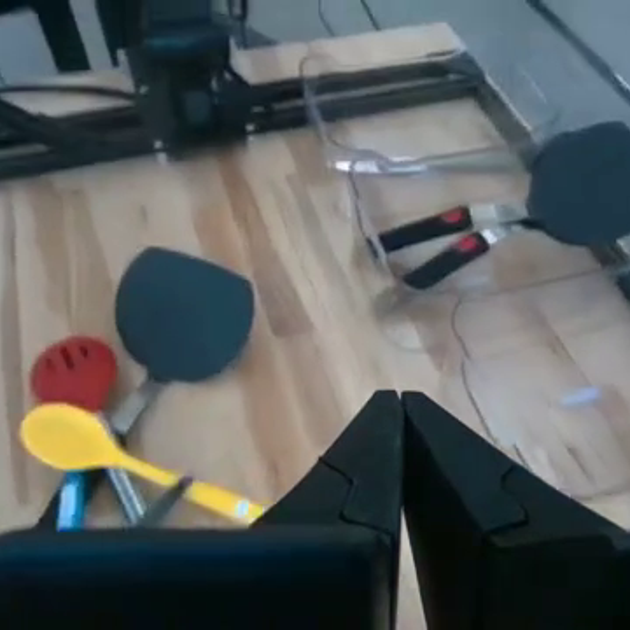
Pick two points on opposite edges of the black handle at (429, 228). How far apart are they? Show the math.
Real size: about 8.8 cm
Opposite edges: (382, 244), (469, 216)
Size in the image = sqrt((469 - 382)^2 + (244 - 216)^2) = 91 px
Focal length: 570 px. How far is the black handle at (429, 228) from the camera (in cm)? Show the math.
Distance = focal length * real size / size in the image = 570 * 8.8 / 91 = 55.1 cm
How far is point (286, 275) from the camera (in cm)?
57.9
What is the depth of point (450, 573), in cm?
7.1
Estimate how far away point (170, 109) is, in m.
0.646
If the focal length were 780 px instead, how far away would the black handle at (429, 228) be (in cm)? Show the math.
Distance = focal length * real size / size in the image = 780 * 8.8 / 91 = 75.4 cm
